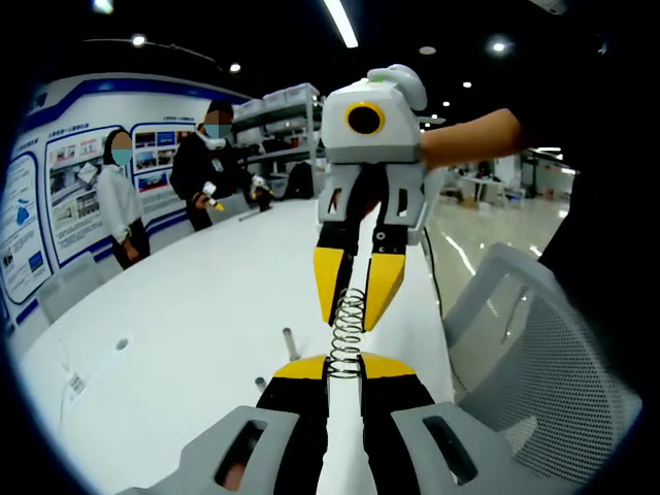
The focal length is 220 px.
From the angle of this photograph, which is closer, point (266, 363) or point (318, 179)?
point (266, 363)

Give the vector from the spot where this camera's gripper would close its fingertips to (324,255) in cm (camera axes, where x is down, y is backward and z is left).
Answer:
(-5.7, -2.5, 1.2)

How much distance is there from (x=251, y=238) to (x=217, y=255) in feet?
0.606

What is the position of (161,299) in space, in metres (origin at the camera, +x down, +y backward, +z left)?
(0.125, -0.434, 0.468)

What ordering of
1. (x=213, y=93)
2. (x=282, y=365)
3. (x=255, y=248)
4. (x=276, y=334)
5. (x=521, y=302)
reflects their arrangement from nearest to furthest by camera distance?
(x=521, y=302) → (x=282, y=365) → (x=276, y=334) → (x=255, y=248) → (x=213, y=93)

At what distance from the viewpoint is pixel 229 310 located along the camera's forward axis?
40.0cm

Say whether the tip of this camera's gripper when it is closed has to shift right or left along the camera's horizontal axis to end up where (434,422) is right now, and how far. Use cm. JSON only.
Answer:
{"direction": "right", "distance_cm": 2.7}

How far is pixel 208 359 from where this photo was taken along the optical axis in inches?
10.85

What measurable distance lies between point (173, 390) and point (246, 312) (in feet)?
0.713

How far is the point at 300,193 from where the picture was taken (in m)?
2.181

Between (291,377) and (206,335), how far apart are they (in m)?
0.346

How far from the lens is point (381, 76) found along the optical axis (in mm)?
133

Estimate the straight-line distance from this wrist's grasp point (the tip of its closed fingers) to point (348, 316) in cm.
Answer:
2.4

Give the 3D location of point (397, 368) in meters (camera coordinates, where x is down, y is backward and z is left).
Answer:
(0.051, -0.084, -0.027)

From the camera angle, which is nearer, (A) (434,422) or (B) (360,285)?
(A) (434,422)

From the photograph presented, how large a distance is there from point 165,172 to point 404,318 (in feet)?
8.333

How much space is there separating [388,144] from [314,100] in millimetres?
2483

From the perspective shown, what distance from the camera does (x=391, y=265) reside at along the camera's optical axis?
0.411 ft

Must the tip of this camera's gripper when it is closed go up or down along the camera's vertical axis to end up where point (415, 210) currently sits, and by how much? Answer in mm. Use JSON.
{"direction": "up", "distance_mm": 87}

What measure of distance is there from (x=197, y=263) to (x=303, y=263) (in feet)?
1.309

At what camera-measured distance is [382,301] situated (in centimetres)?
12.0

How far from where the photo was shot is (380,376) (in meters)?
0.080

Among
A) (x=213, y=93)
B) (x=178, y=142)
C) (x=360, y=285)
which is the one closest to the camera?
(x=360, y=285)

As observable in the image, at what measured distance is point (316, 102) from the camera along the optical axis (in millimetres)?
2066

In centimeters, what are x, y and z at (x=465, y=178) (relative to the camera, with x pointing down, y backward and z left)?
(-172.0, -424.7, -299.5)

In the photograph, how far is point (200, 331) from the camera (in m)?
0.336
